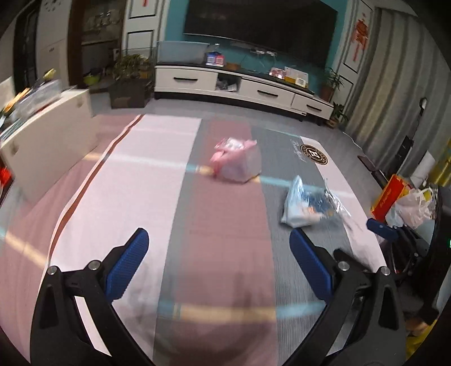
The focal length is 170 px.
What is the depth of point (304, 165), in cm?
33.5
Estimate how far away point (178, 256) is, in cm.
16.9
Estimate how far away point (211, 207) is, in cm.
22.3
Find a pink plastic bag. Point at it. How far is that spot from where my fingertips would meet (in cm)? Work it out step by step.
Where the fingertips would meet: at (218, 225), depth ≈ 13.1 cm
Pink plastic bag: at (235, 160), depth ≈ 24.3 cm
Ahead = object depth - fingertip depth = 24.3 - 13.1 = 11.2 cm
Right of the fingertips ≈ 2.4 cm
Down from the fingertips ≈ -6.2 cm
Straight-line distance = sqrt(ahead^2 + right^2 + down^2) = sqrt(11.2^2 + 2.4^2 + (-6.2)^2) = 13.0 cm
